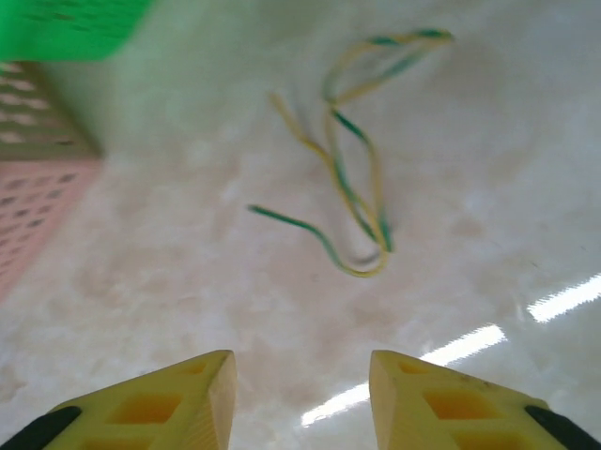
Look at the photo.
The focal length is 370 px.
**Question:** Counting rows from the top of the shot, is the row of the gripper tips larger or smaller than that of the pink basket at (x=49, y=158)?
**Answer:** larger

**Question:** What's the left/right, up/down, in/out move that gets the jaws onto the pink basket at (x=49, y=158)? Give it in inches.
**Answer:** 5.4 in left, 0.8 in up, 5.1 in forward

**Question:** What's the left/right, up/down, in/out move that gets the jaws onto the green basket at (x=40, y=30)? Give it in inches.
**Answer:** 4.6 in left, 3.2 in up, 4.7 in forward

